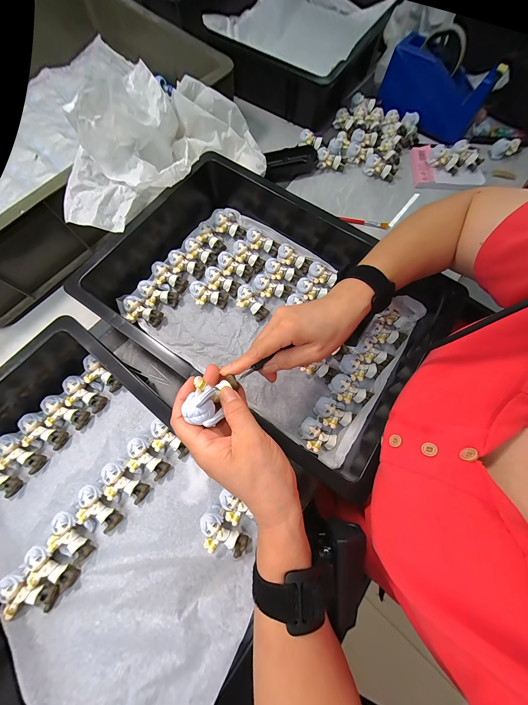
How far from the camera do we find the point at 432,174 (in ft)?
1.433

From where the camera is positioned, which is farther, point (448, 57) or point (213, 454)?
point (448, 57)

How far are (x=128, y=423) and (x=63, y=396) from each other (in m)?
0.094

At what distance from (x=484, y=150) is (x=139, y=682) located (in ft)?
2.888

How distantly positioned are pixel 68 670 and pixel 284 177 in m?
0.754

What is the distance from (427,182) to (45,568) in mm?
810

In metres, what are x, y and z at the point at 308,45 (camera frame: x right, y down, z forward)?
(0.100, -0.687, 0.535)

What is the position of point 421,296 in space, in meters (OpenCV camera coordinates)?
(0.233, -0.083, 0.355)

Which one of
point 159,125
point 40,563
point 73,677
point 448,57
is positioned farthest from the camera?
point 448,57

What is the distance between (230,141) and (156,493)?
581 mm

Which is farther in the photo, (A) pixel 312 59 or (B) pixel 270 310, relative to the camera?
(A) pixel 312 59

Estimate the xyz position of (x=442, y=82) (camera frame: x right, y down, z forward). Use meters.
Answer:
(0.278, -0.420, 0.372)

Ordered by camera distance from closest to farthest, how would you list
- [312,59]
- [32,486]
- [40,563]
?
[40,563], [32,486], [312,59]

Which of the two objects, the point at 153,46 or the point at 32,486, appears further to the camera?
the point at 153,46

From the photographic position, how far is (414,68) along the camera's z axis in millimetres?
398

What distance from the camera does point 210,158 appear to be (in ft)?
1.243

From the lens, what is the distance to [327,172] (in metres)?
0.474

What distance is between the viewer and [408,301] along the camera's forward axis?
0.368 m

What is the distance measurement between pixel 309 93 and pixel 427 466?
62.0 cm

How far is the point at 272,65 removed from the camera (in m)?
0.426

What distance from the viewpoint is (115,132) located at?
0.324 meters

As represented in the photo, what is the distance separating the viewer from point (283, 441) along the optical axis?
264mm

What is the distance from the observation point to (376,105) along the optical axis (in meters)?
0.461
